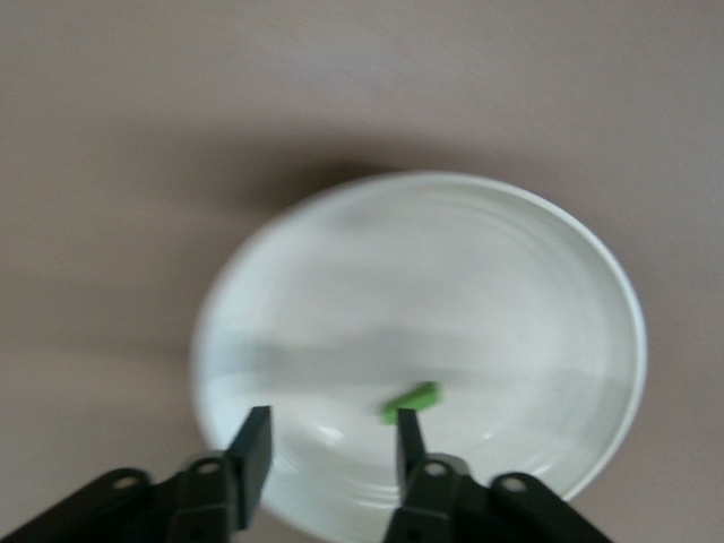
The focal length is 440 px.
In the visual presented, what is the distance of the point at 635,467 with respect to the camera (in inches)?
9.54

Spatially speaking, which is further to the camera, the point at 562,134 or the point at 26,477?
the point at 26,477

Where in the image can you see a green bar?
(411,401)

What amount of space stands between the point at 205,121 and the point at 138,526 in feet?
0.48

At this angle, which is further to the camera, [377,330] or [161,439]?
[161,439]

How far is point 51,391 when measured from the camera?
0.749 feet

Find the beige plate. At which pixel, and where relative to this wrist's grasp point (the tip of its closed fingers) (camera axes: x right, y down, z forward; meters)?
[543, 272], offset (0.092, -0.060, 0.034)

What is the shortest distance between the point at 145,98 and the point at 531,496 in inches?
7.71

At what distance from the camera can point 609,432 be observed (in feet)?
0.68

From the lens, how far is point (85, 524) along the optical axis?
0.10 metres

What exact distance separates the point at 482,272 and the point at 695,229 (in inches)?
3.86

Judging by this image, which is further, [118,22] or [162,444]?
[162,444]

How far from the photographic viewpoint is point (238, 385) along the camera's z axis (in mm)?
206

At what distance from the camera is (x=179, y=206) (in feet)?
0.64

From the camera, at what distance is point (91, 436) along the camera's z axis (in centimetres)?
23.8

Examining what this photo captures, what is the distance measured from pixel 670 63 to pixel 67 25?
0.786ft

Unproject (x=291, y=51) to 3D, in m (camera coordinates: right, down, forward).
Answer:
(-0.029, -0.088, 0.173)

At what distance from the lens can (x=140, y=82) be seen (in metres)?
0.18

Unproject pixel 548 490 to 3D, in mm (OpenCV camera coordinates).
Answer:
(45, 53, 106)
